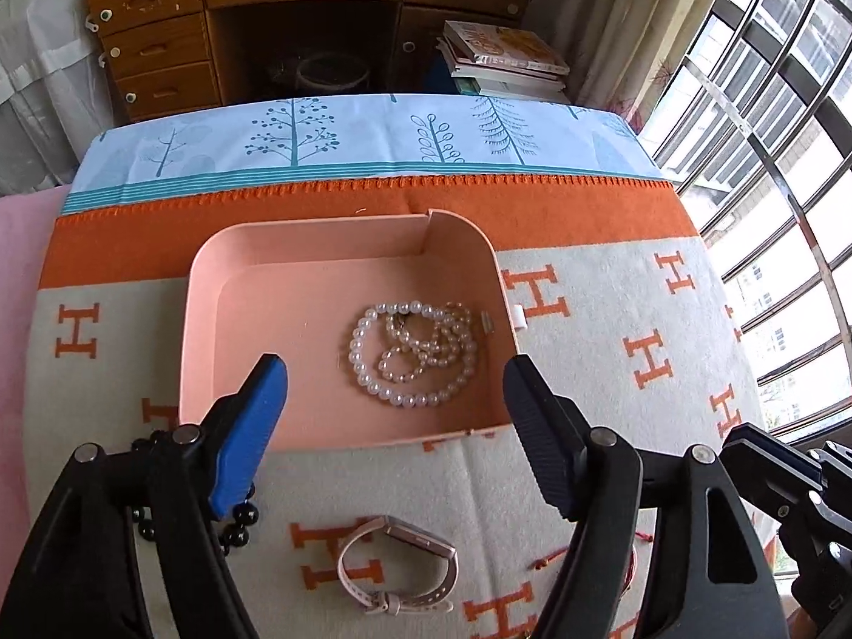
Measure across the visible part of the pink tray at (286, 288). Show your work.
True size ≈ 13.5 cm
Edge pixels: (336, 218), (352, 446)
Size in the image = √((352 − 336)² + (446 − 218)²) = 229 px
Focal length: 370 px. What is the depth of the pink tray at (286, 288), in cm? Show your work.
Depth = focal length × true size ÷ size in the image = 370 × 13.5 ÷ 229 = 21.8 cm
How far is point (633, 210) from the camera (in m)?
0.32
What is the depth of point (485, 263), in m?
0.22
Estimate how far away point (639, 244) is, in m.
0.30
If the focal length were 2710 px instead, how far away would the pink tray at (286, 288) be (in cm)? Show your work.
Depth = focal length × true size ÷ size in the image = 2710 × 13.5 ÷ 229 = 159.8 cm
